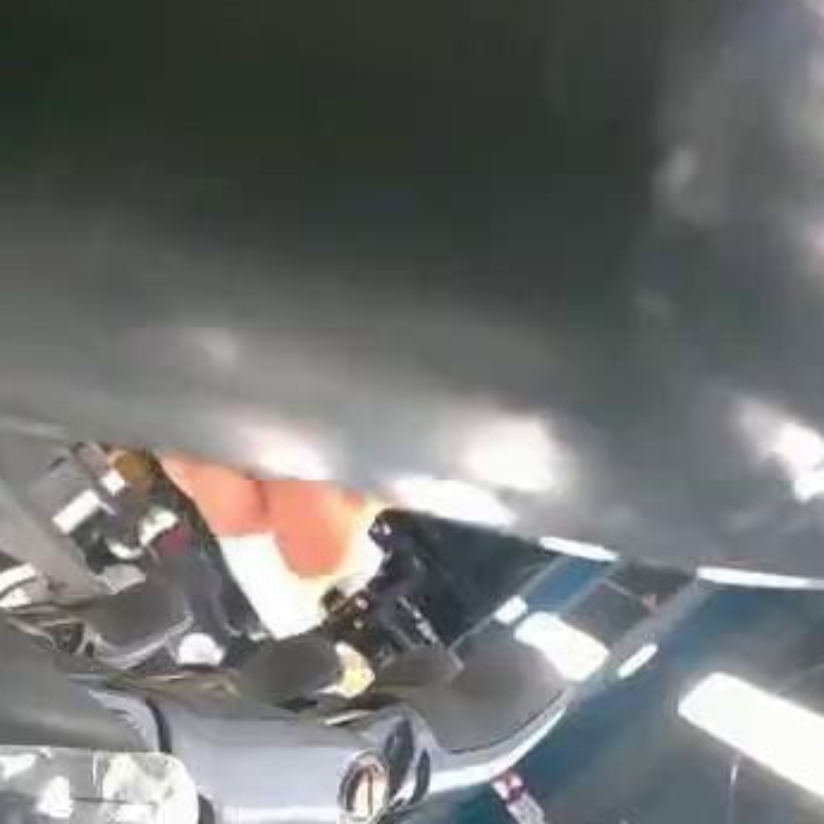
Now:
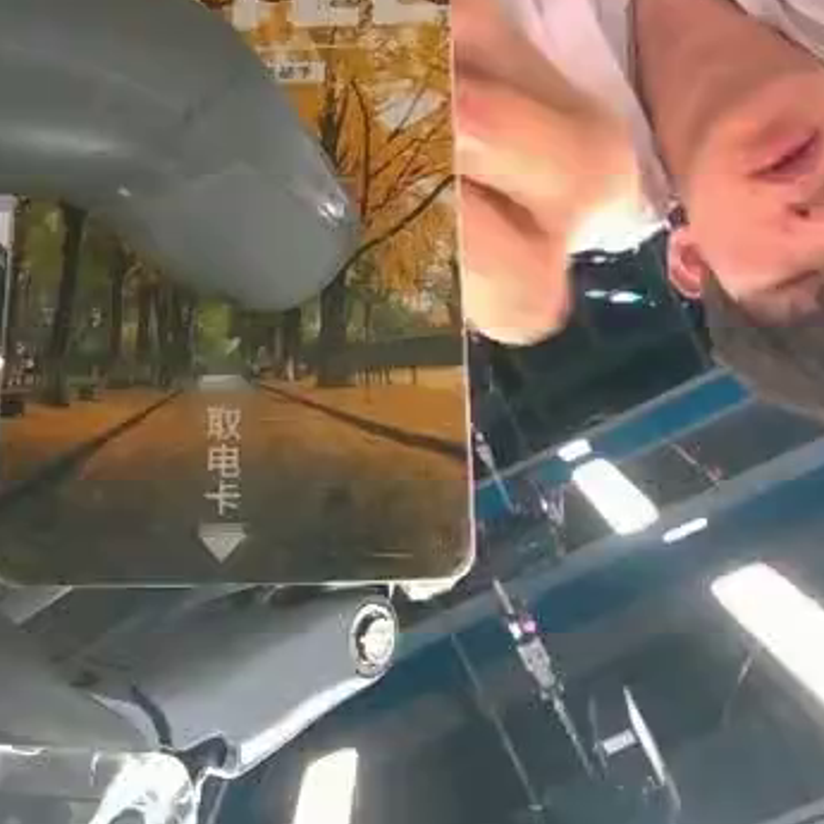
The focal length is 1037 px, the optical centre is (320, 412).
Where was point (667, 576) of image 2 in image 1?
[634, 708]
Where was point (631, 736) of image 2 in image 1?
out of view
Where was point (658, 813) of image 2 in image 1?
out of view
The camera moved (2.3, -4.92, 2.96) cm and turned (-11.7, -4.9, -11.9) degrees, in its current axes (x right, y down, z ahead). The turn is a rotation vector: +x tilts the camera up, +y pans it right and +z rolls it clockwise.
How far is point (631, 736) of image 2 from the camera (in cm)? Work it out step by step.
Same point in image 1: out of view, so can't triangulate
Depth ≈ 213.2 cm
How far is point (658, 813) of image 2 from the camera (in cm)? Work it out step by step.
Same point in image 1: out of view, so can't triangulate
Depth ≈ 209.4 cm
